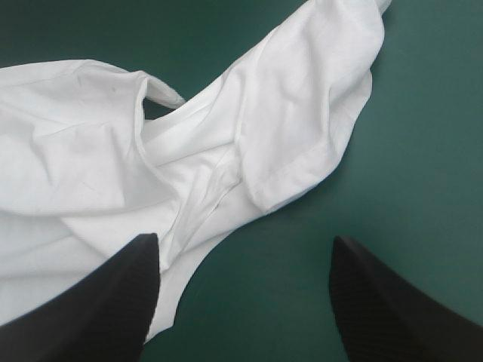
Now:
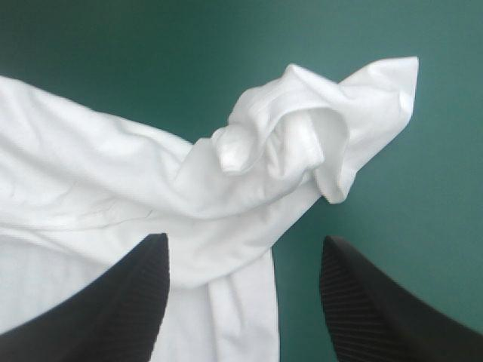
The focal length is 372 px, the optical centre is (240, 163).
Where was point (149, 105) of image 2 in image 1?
[179, 71]
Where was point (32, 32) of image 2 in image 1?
[82, 24]
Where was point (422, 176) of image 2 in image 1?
[428, 104]
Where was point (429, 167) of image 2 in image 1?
[433, 95]
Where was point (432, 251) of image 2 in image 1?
[443, 171]
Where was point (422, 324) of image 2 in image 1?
on the gripper
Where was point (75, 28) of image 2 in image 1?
[117, 16]
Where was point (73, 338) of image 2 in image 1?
on the gripper
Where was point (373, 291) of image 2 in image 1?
on the gripper
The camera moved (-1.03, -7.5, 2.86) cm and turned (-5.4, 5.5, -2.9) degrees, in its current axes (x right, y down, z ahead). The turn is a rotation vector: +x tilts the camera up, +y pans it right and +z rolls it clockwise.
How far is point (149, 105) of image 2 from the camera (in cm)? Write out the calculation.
In image 1: (179, 71)
Lens distortion: small
Without the rotation = (179, 71) rotated by (5.4, -5.5, 2.9) degrees = (145, 26)
Parallax in y = 26 − 105 = -79 px
Pixels from centre = 26 − 163 = -137 px
Depth = (focal length × move down − pixels from centre × move ahead) ÷ parallax = (372 × (-7.5) − (-137) × 2.86) ÷ (-79) = (-2790 − (-391.82)) ÷ (-79) = -2398.18 ÷ (-79) = 30.4 cm
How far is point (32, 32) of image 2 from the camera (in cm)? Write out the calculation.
In image 1: (82, 24)
Lens distortion: small
Without the rotation = (82, 24) rotated by (5.4, -5.5, 2.9) degrees = (39, -35)
Parallax in y = -35 − 32 = -67 px
Pixels from centre = -35 − 163 = -198 px
Depth = (focal length × move down − pixels from centre × move ahead) ÷ parallax = (372 × (-7.5) − (-198) × 2.86) ÷ (-67) = (-2790 − (-566.28)) ÷ (-67) = -2223.72 ÷ (-67) = 33.2 cm
